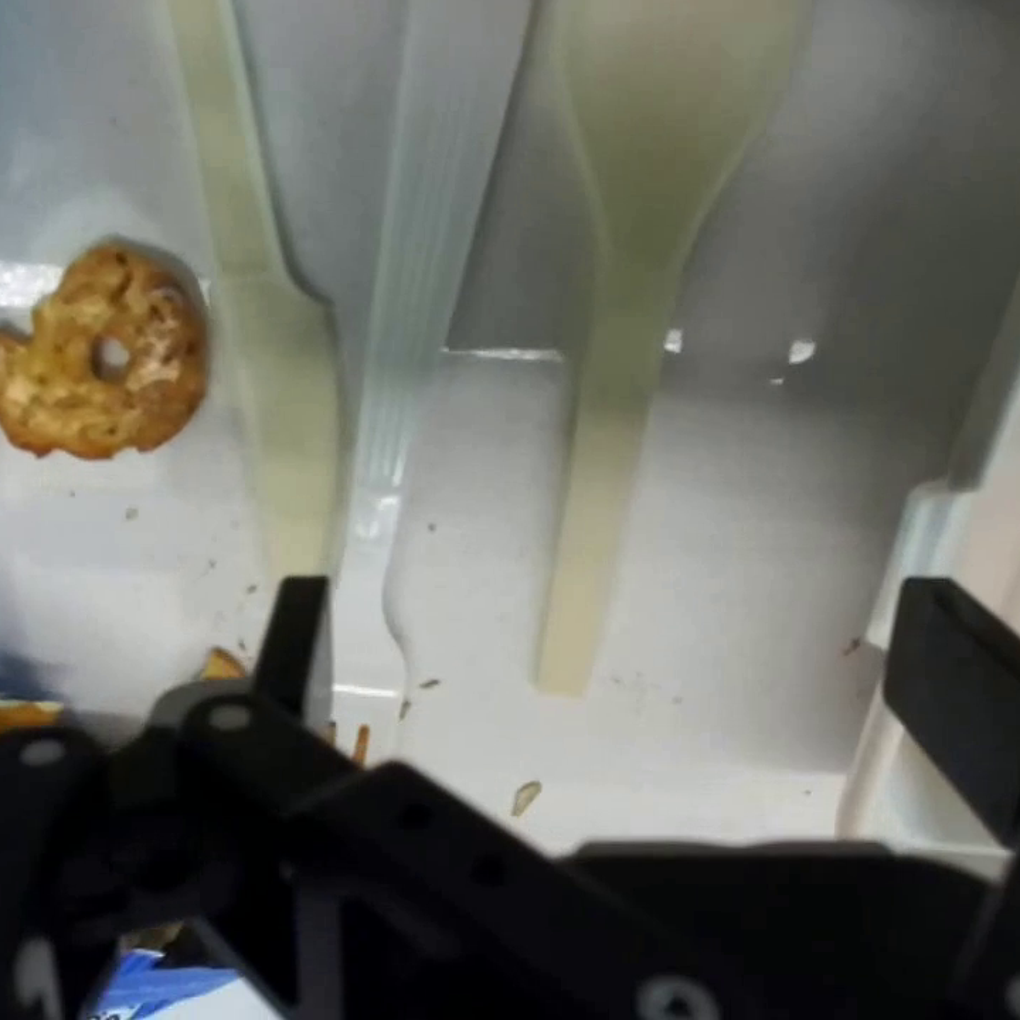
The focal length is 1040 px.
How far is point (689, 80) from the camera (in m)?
0.158
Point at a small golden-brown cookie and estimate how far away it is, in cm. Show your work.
Pixel: (80, 401)
Endpoints: (47, 298), (158, 445)
Span in the image = sqrt((158 - 47)^2 + (445 - 298)^2) = 184 px
Actual span: about 3.0 cm
Depth = focal length * actual span / span in the image = 1040 * 3.0 / 184 = 17.0 cm
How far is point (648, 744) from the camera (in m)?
0.221
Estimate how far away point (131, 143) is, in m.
0.161
